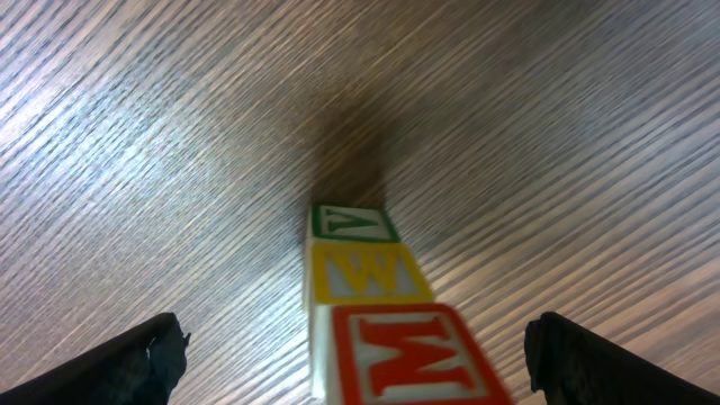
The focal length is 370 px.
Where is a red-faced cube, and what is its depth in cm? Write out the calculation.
Location: (406, 360)
Endpoints: (333, 354), (480, 354)
Apparent size = 480 − 333 = 147 px
True size ≈ 2.9 cm
Depth = focal length × true size / apparent size = 370 × 2.9 / 147 = 7.3 cm
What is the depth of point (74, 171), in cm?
12.3
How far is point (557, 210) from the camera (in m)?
0.154
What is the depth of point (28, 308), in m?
0.140
